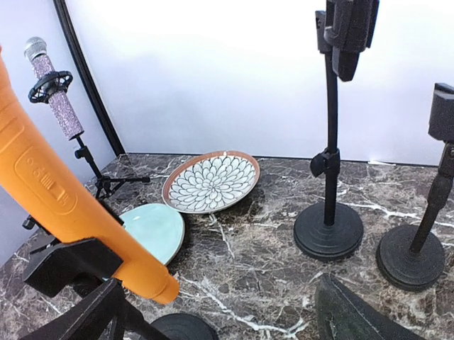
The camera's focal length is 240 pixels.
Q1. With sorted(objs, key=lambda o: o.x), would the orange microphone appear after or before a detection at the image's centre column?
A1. before

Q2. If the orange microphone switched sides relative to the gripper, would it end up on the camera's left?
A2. no

